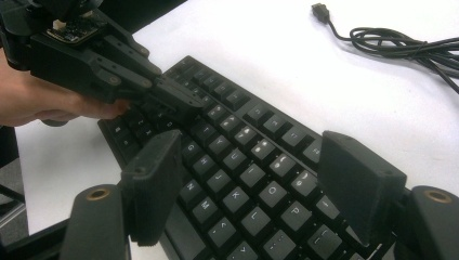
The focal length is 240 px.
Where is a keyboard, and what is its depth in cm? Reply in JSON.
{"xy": [253, 211], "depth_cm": 14.1}
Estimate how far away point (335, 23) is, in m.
0.275
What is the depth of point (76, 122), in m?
0.282
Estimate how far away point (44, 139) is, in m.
0.278
